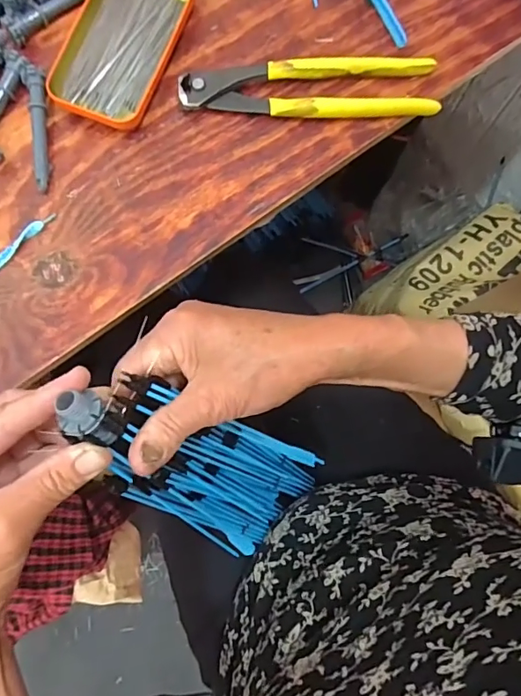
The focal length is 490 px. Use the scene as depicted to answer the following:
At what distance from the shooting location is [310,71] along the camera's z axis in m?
0.40

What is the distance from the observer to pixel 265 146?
39.6 centimetres

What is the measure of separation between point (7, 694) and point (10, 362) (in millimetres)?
207

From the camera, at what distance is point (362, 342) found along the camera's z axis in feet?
0.86

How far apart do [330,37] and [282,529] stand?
1.403 ft

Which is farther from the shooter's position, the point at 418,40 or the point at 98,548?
the point at 98,548

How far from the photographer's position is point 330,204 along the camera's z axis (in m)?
1.12

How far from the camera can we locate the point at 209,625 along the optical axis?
489 mm

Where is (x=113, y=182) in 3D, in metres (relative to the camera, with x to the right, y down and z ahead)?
(-0.115, -0.130, 0.386)

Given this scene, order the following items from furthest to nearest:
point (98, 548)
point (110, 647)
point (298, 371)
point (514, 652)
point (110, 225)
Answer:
point (110, 647), point (98, 548), point (110, 225), point (298, 371), point (514, 652)

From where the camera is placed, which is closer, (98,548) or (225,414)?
(225,414)

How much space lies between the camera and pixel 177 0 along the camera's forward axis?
41.4 centimetres

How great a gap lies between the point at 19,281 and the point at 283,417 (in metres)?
0.31

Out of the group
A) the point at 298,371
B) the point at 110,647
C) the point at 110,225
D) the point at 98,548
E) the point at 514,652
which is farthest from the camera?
the point at 110,647

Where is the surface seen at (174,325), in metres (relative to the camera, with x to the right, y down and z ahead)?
(-0.047, -0.012, 0.269)

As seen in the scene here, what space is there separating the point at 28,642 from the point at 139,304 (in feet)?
3.16

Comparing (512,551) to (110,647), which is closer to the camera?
(512,551)

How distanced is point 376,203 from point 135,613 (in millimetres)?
1070

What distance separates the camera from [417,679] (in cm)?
21.6

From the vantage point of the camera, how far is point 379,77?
40.4cm

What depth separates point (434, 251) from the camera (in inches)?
32.97

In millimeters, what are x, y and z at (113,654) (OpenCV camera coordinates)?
(-310, 646, 1035)

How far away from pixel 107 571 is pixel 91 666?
1.267 feet
